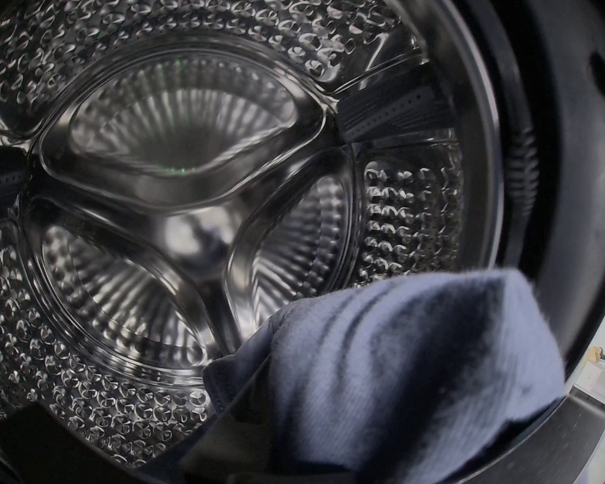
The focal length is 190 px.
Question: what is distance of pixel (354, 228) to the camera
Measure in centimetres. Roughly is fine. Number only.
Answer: 34

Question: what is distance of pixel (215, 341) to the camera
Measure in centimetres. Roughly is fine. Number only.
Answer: 23

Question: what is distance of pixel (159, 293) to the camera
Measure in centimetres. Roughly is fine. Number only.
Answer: 20

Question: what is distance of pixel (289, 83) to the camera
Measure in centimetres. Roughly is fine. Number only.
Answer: 23

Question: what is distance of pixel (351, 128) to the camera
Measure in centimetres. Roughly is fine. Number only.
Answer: 25

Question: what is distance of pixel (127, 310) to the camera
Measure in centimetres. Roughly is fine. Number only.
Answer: 18

